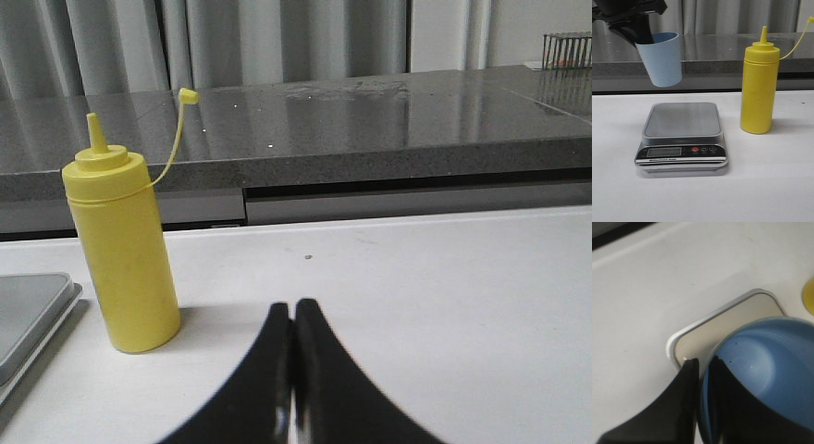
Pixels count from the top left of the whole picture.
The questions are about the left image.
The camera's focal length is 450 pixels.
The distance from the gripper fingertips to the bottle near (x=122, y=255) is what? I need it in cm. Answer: Close to 27.3 centimeters.
